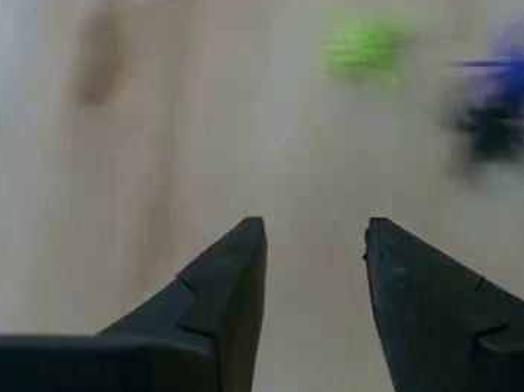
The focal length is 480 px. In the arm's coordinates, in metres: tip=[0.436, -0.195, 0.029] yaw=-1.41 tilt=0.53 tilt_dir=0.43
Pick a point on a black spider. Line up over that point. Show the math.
Black spider: at (493, 132)
Going straight down, the gripper lands at: (329, 241)
Offset right in the image ≈ 0.049 m
Offset up in the image ≈ 0.032 m
Image right, in the arm's axes = (cos(yaw), sin(yaw)) = (cos(-1.41), sin(-1.41)) = (0.160, -0.987)
Image up, in the arm's axes = (-sin(yaw), cos(yaw)) = (0.987, 0.160)
Move = offset right × image right + offset up × image up = 0.049 × (0.160, -0.987) + 0.032 × (0.987, 0.160) = (0.039, -0.043) m
New position = tip + move = (0.436, -0.195) + (0.039, -0.043) = (0.475, -0.238) m
Length of the move = √(0.039² + (-0.043)²) = 0.058 m
Lined up before moving (within 0.02 m)? 0.058 ≥ 0.02, so no
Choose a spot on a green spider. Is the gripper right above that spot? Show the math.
Green spider: at (364, 46)
Going straight down, the gripper lands at: (329, 241)
Offset right in the image ≈ 0.013 m
Offset up in the image ≈ 0.060 m
Image right, in the arm's axes = (cos(yaw), sin(yaw)) = (cos(-1.41), sin(-1.41)) = (0.160, -0.987)
Image up, in the arm's axes = (-sin(yaw), cos(yaw)) = (0.987, 0.160)
Move = offset right × image right + offset up × image up = 0.013 × (0.160, -0.987) + 0.060 × (0.987, 0.160) = (0.061, -0.003) m
New position = tip + move = (0.436, -0.195) + (0.061, -0.003) = (0.497, -0.198) m
Length of the move = √(0.061² + (-0.003)²) = 0.061 m
Lined up (within 0.02 m)? 0.061 ≥ 0.02, so no
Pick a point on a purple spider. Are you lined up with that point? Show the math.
Purple spider: at (523, 70)
Going straight down, the gripper lands at: (329, 241)
Offset right in the image ≈ 0.058 m
Offset up in the image ≈ 0.049 m
Image right, in the arm's axes = (cos(yaw), sin(yaw)) = (cos(-1.41), sin(-1.41)) = (0.160, -0.987)
Image up, in the arm's axes = (-sin(yaw), cos(yaw)) = (0.987, 0.160)
Move = offset right × image right + offset up × image up = 0.058 × (0.160, -0.987) + 0.049 × (0.987, 0.160) = (0.058, -0.049) m
New position = tip + move = (0.436, -0.195) + (0.058, -0.049) = (0.494, -0.244) m
Length of the move = √(0.058² + (-0.049)²) = 0.076 m
Lined up (within 0.02 m)? 0.076 ≥ 0.02, so no
